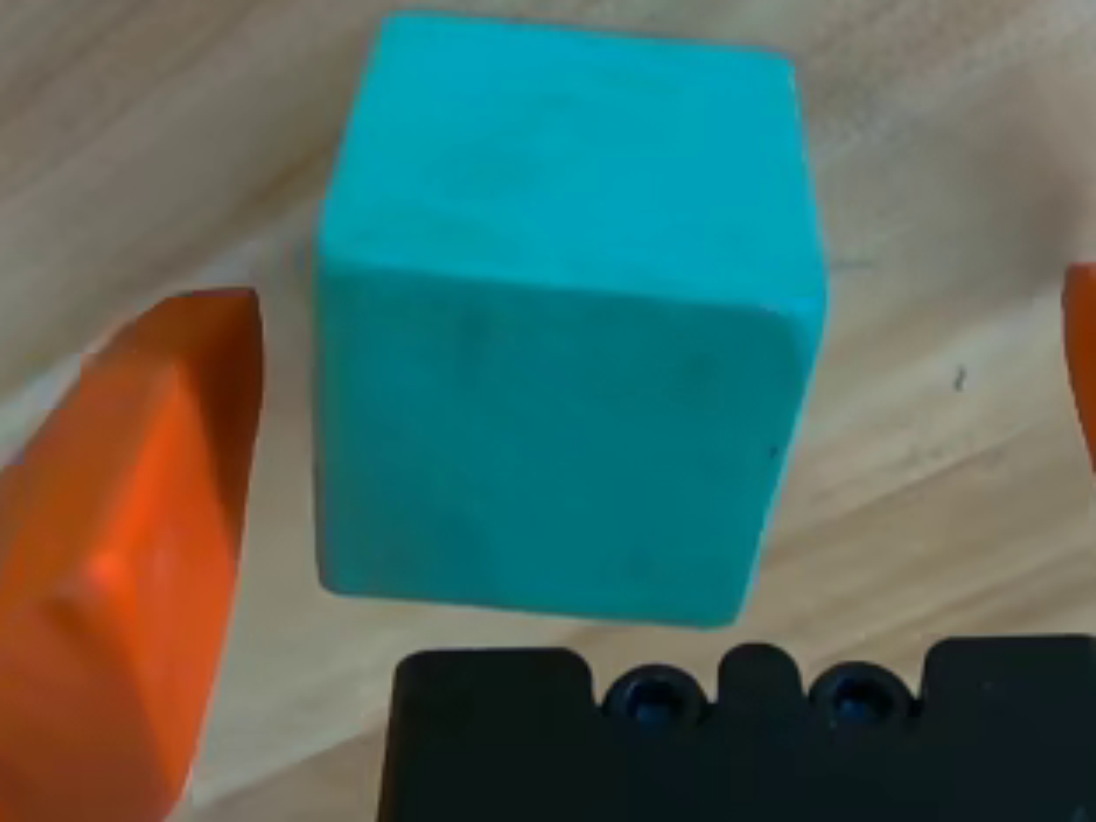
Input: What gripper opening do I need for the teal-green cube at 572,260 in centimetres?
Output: 3.9 cm
